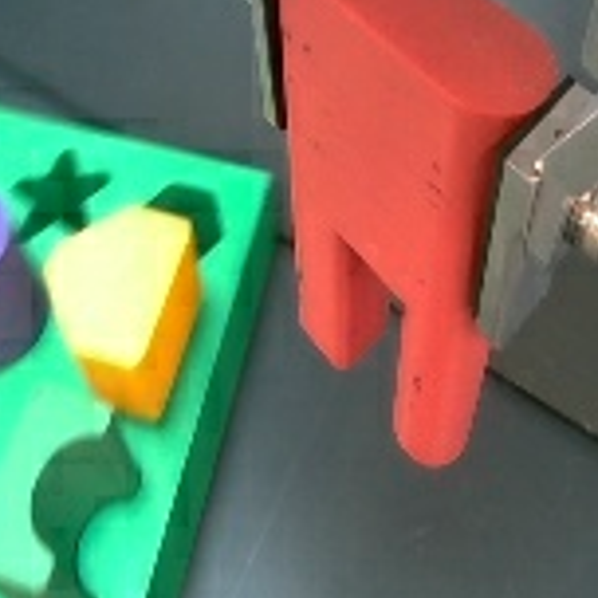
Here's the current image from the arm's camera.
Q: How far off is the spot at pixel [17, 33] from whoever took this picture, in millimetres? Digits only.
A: 496
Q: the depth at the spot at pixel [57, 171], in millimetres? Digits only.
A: 398
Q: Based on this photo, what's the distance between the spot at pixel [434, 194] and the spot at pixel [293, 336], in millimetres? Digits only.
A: 276
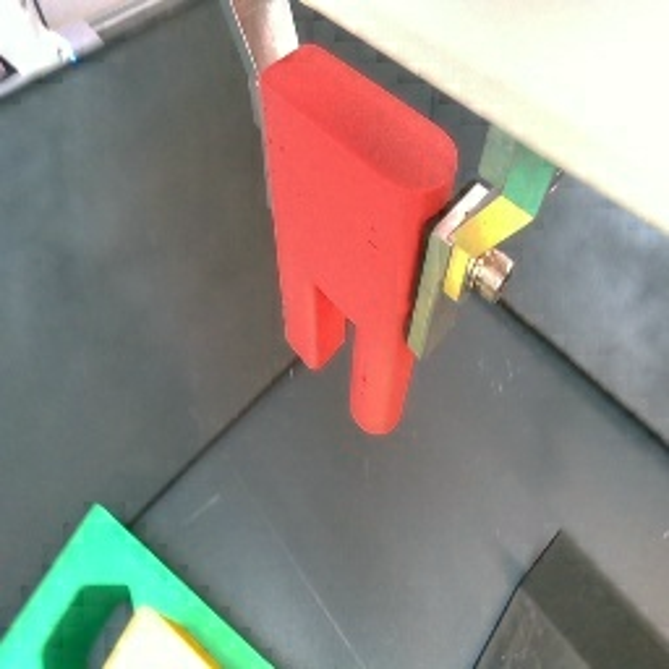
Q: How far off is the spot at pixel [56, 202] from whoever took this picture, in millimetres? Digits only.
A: 254
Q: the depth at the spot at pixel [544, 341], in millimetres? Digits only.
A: 359
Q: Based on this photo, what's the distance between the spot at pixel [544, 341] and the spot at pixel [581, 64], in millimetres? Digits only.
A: 338
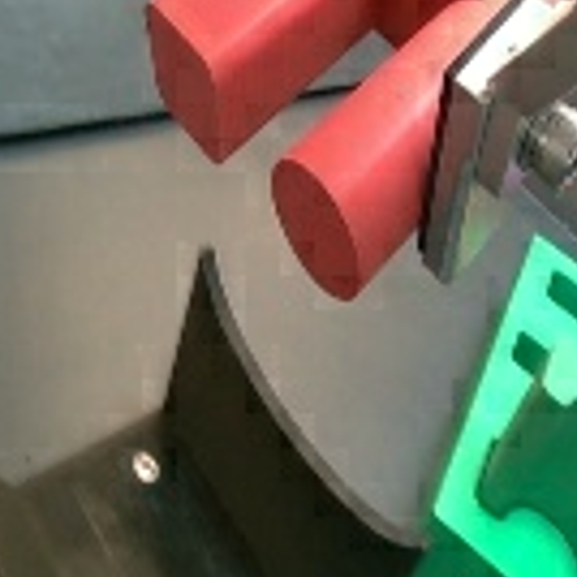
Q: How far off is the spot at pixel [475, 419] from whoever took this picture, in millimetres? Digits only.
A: 305
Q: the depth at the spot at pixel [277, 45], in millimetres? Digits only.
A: 138
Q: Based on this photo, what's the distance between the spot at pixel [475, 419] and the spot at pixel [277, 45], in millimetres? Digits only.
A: 206
